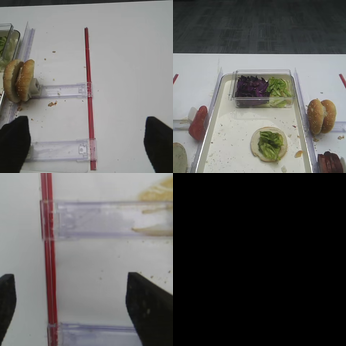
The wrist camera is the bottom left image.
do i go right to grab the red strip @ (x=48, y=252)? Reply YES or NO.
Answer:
NO.
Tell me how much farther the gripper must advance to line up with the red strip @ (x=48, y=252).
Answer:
Approximately 84 mm.
